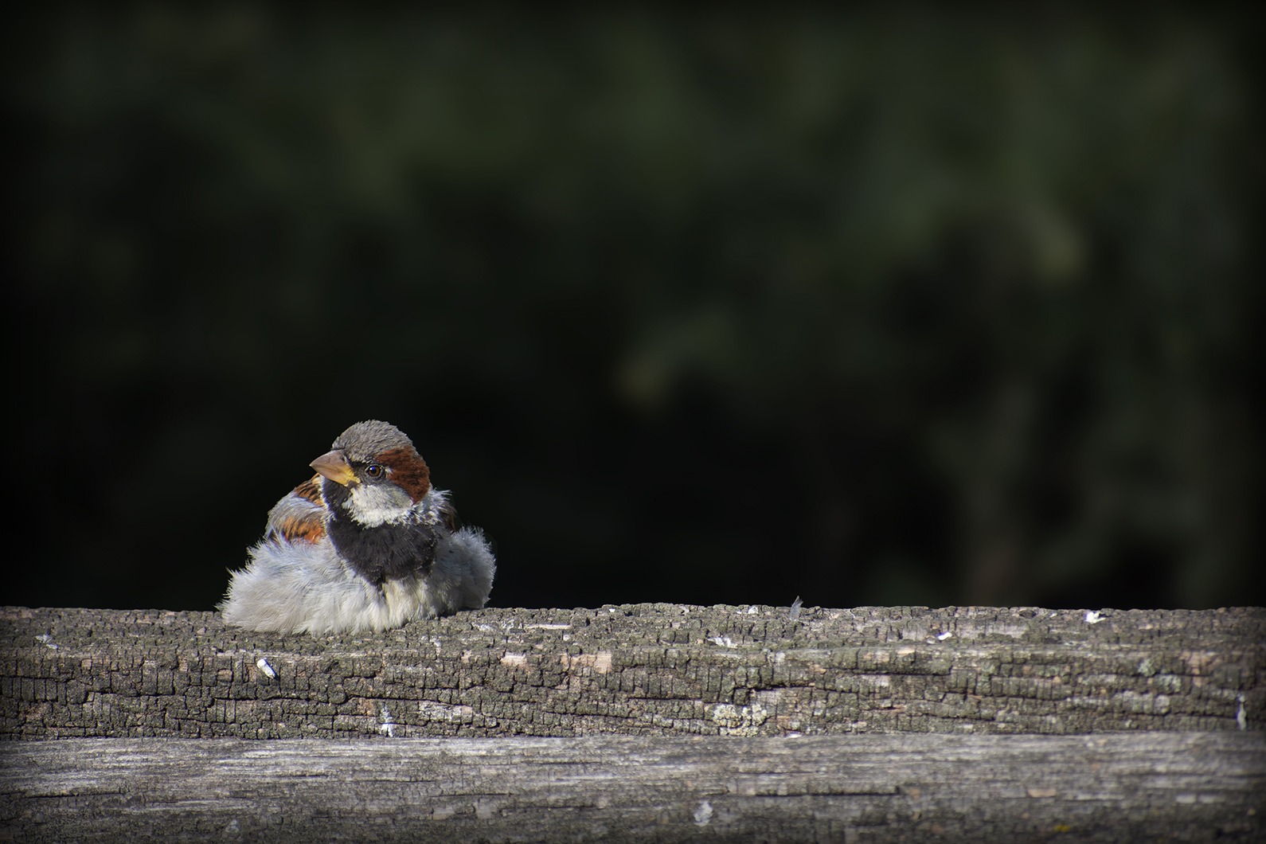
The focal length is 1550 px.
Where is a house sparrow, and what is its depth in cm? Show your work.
Location: (361, 547)
Edges: (219, 605), (455, 514)
Size in pixels = sqrt((455 - 219)^2 + (605 - 514)^2) = 253 px
Physical size: about 6.2 cm
Distance = focal length * physical size / size in pixels = 1550 * 6.2 / 253 = 38.0 cm
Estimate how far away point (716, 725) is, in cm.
28.3
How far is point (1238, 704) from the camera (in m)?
0.276
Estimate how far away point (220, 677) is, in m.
0.285
